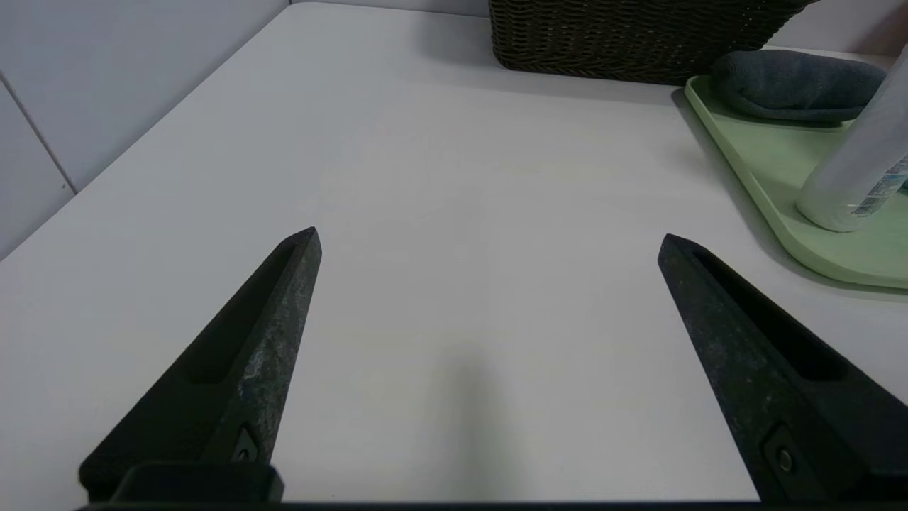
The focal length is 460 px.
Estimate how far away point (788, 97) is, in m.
0.372
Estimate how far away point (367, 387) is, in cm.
19.2
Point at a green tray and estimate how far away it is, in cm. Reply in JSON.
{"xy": [774, 150], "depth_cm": 35.9}
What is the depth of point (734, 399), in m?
0.092
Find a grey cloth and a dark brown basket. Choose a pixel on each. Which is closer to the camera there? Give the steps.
Grey cloth: at (777, 84), depth ~ 36.9 cm
Dark brown basket: at (654, 41), depth ~ 40.7 cm
Depths: 36.9 < 40.7
Closer to the camera: grey cloth
